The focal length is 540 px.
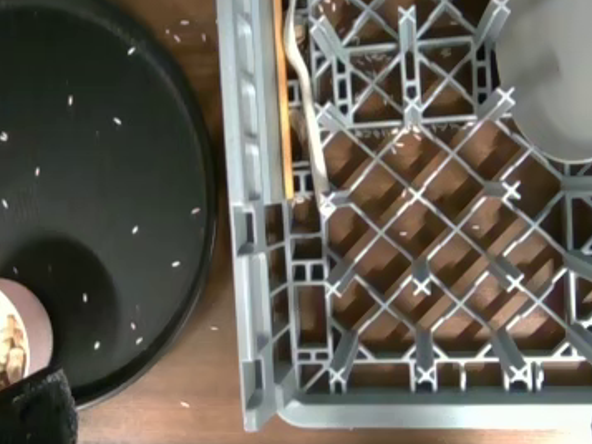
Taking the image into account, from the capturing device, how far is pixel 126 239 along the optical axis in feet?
1.49

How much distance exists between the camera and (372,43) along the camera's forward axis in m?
0.39

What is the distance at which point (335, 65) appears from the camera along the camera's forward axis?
1.293 feet

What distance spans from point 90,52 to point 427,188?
296mm

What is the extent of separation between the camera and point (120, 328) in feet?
1.51

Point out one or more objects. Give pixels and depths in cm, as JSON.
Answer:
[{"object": "thin wooden chopstick", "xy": [282, 72], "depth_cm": 39.1}, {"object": "white fork", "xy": [315, 148], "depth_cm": 39.4}, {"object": "large square grey plastic rack", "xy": [431, 221], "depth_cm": 39.9}]

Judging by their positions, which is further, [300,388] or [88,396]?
[88,396]

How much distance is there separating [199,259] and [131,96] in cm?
14.4

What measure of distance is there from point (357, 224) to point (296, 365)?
117 mm

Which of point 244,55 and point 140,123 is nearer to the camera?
point 244,55

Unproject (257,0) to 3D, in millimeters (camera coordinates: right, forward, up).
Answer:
(-25, 360, 150)

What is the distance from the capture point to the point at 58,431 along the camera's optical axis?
94 mm

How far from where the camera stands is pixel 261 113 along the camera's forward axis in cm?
35.9

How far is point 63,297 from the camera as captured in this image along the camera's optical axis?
1.546 feet

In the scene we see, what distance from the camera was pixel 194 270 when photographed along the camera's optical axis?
0.44m

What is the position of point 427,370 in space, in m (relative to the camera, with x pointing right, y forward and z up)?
(0.096, 0.389, -0.108)

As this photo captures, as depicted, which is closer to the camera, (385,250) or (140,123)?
(385,250)

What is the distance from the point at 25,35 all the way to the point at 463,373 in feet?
1.47
